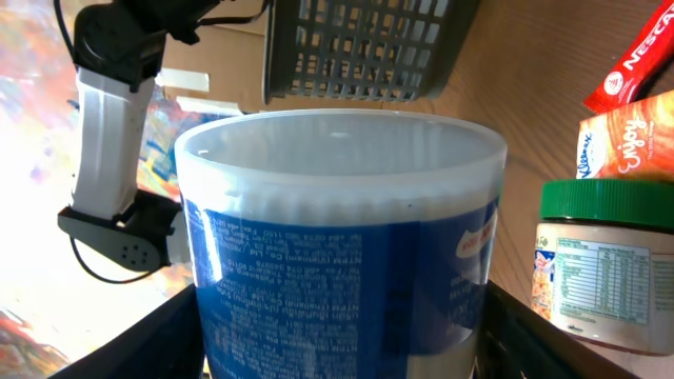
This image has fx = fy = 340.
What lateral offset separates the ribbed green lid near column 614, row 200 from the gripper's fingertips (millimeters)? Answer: From here, 143 mm to the right.
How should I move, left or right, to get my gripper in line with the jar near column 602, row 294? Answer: Right, that's it.
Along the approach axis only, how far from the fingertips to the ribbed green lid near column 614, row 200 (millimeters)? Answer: Something like 83 mm.
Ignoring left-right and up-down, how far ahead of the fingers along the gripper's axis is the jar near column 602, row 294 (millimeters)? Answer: That'd be 60 mm.
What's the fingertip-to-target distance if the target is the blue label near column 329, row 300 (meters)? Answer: About 0.035 m from the blue label near column 329, row 300.
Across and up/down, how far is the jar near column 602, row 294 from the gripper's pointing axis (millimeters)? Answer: Go 133 mm to the right and 46 mm down.
